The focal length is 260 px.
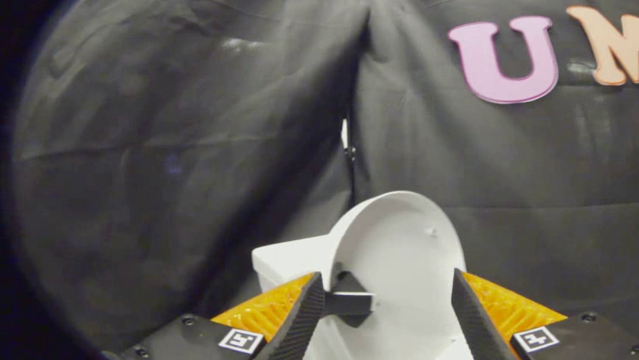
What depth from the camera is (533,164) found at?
45.9cm

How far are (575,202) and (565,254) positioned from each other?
0.527ft

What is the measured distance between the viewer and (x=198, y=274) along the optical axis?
0.44 metres

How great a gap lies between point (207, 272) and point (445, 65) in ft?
2.75

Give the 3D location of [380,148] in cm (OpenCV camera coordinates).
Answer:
(17.1, -10.3, 70.9)

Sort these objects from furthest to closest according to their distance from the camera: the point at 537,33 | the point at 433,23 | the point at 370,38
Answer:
the point at 370,38
the point at 433,23
the point at 537,33

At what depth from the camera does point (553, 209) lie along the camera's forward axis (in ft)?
1.39

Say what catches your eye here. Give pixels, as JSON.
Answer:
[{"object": "lid", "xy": [401, 253]}, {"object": "tank", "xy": [289, 261]}, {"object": "small square marker", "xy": [241, 341]}]

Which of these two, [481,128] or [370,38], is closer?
[481,128]

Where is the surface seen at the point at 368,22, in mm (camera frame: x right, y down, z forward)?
(124, -635, 734)

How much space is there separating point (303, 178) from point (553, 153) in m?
0.64

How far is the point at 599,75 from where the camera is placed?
0.28m

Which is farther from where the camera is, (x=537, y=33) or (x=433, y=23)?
(x=433, y=23)

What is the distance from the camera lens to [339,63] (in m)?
0.68

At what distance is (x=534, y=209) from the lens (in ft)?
1.50

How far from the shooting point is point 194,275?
0.43 metres

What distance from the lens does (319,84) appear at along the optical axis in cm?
64.7

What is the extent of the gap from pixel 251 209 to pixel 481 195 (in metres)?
0.55
